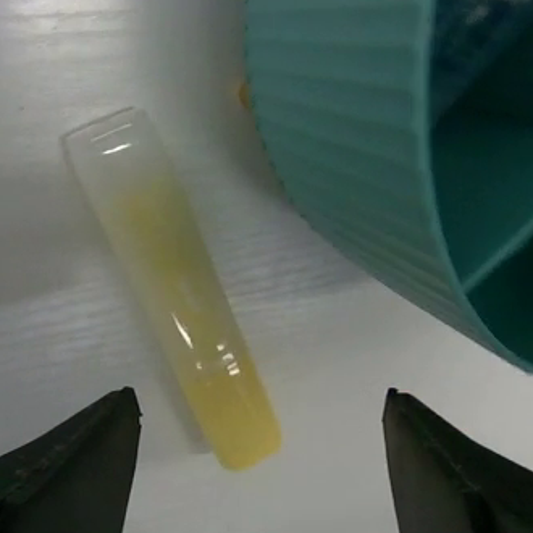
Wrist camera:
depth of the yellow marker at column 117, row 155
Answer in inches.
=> 6.6 in.
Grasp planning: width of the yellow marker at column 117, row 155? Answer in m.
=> 0.024 m.
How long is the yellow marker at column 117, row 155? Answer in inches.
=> 4.6 in.
